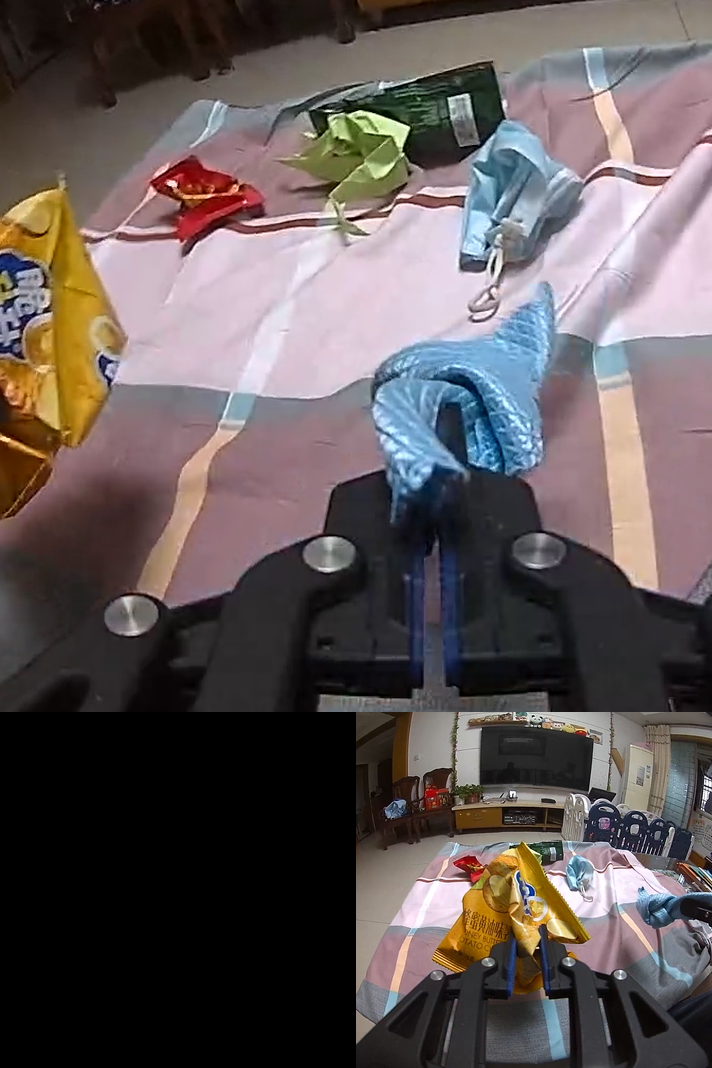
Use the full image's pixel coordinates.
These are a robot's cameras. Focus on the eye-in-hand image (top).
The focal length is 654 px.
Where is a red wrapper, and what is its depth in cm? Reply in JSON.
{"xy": [197, 193], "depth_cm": 48.0}
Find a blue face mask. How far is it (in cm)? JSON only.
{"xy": [510, 197], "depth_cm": 35.3}
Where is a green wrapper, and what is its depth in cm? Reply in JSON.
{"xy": [359, 149], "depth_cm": 43.7}
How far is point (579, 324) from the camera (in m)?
0.289
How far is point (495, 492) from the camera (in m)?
0.100
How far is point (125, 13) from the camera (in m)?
2.327
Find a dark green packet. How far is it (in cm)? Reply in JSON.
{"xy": [431, 107], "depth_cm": 44.4}
